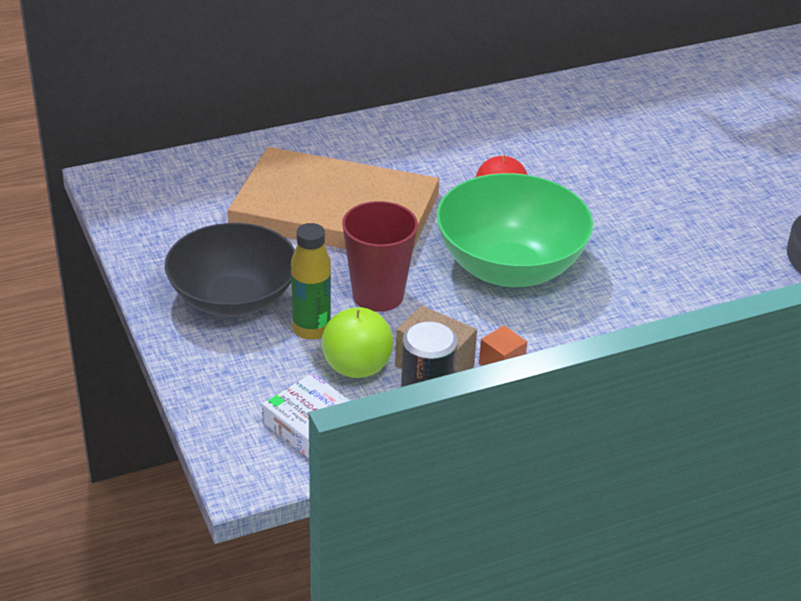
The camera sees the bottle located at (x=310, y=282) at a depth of 5 feet.
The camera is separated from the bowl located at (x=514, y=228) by 6 feet.
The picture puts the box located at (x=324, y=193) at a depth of 6 feet.
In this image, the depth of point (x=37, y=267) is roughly 9 feet.
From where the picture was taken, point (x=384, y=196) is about 6 feet away.
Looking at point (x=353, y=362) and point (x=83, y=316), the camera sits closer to point (x=353, y=362).
